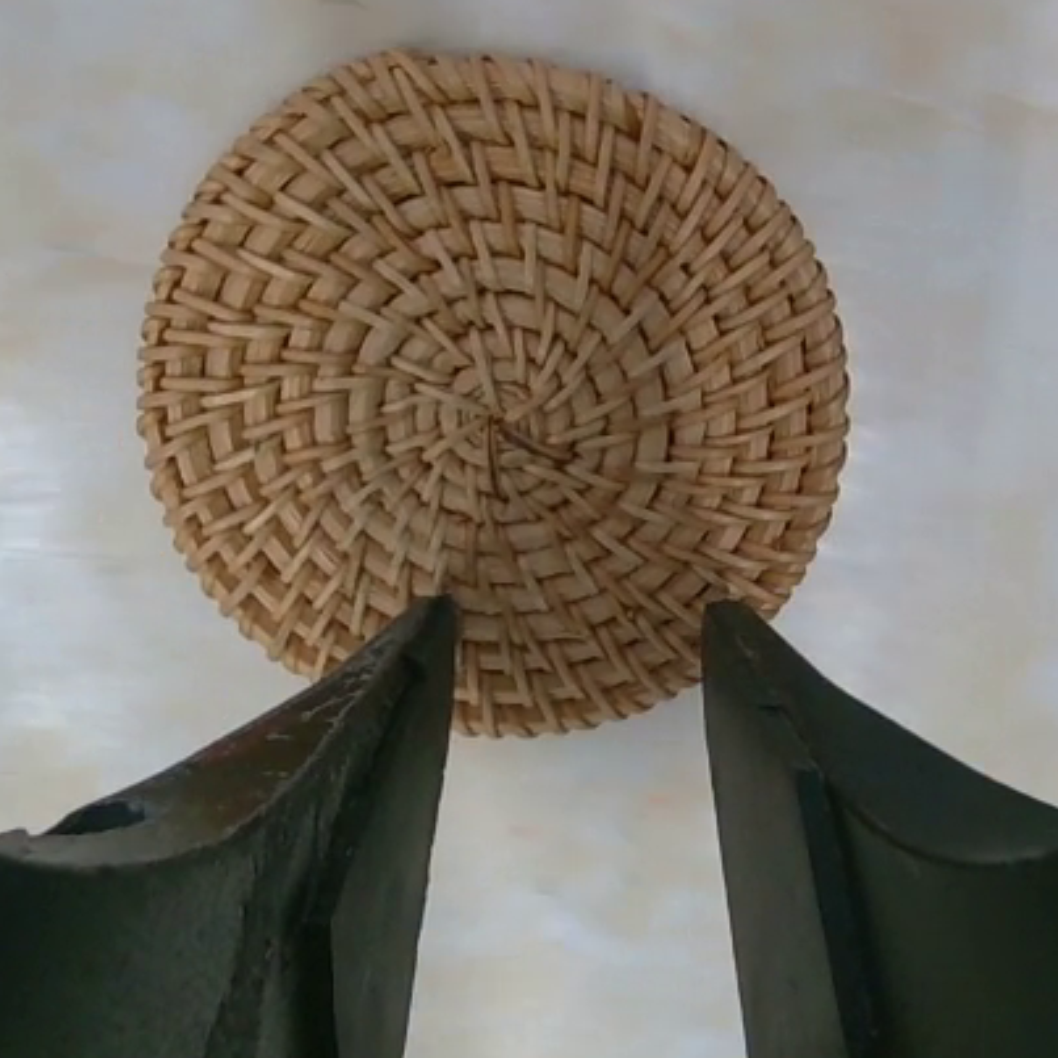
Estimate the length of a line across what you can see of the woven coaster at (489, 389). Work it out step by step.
True size ≈ 9.6 cm
Edges: (159, 268), (830, 512)
Size in the image = sqrt((830 - 159)^2 + (512 - 268)^2) = 714 px
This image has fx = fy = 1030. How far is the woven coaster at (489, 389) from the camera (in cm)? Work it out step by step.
Distance from the camera = focal length * true size / size in the image = 1030 * 9.6 / 714 = 13.8 cm
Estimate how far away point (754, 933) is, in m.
0.10
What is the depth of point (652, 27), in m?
0.13
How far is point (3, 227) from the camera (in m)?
0.14
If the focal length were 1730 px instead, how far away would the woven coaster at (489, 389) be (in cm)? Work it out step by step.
Distance from the camera = focal length * true size / size in the image = 1730 * 9.6 / 714 = 23.3 cm
